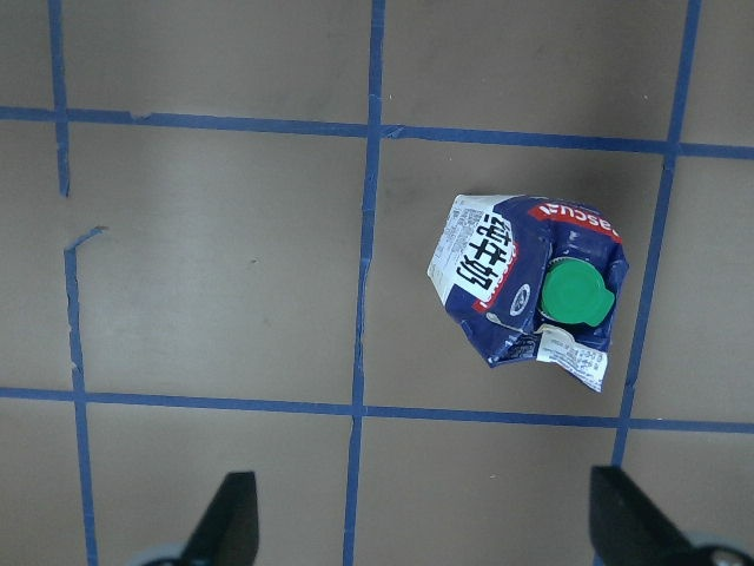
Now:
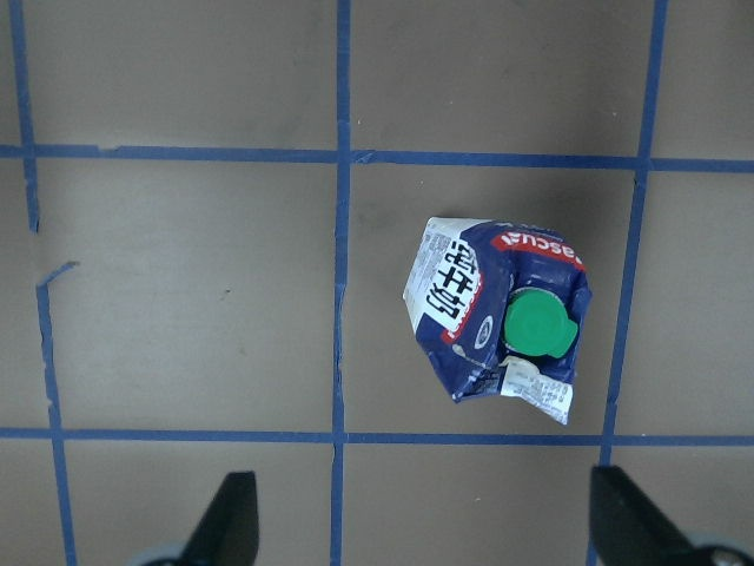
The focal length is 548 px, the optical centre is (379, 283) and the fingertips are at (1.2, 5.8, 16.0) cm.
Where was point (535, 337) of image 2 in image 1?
[572, 305]
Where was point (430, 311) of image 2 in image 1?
[461, 283]
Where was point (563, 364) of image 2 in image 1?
[599, 333]
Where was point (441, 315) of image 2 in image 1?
[472, 286]
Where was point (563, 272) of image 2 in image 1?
[601, 244]
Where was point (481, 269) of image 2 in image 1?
[516, 240]
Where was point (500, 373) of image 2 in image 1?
[535, 340]
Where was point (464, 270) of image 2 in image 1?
[497, 242]
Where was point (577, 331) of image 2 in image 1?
[614, 301]
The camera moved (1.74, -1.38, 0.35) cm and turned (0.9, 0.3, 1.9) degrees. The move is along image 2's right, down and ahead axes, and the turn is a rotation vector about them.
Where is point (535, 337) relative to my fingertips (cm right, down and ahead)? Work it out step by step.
In image 1: (572, 305)
Lens distortion: small
Corrected for the turn = (572, 305) rotated by (-0.9, -0.3, -1.9) degrees = (570, 307)
Shift in x = 570 - 535 = 35 px
Pixels from centre = 570 - 379 = 191 px
Depth = (focal length × move right - pixels from centre × move ahead) / shift = (548 × 1.74 - 191 × 0.35) / 35 = (953.52 - 66.85) / 35 = 886.67 / 35 = 25.3 cm
Right of the camera = (x - centre x) × depth / focal length = (535 - 379) × 25.3 / 548 = 7.2 cm
Down from the camera = (y - centre y) × depth / focal length = (337 - 283) × 25.3 / 548 = 2.5 cm
Offset = (right, down, depth) - fingertips = (7.2, 2.5, 25.3) - (1.2, 5.8, 16.0) = (6.0, -3.3, 9.3) cm
Is that point where the fingertips would close? no
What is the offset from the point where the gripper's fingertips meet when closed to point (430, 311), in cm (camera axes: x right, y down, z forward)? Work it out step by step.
In image 1: (461, 283)
Lens distortion: small
Corrected for the turn = (461, 283) rotated by (-0.9, -0.3, -1.9) degrees = (458, 289)
Shift in x = 458 - 430 = 28 px
Pixels from centre = 458 - 379 = 79 px
Depth = (focal length × move right - pixels from centre × move ahead) / shift = (548 × 1.74 - 79 × 0.35) / 28 = (953.52 - 27.65) / 28 = 925.87 / 28 = 33.1 cm
Right of the camera = (x - centre x) × depth / focal length = (430 - 379) × 33.1 / 548 = 3.1 cm
Down from the camera = (y - centre y) × depth / focal length = (311 - 283) × 33.1 / 548 = 1.7 cm
Offset = (right, down, depth) - fingertips = (3.1, 1.7, 33.1) - (1.2, 5.8, 16.0) = (1.9, -4.1, 17.1) cm
Is that point where the fingertips would close? no
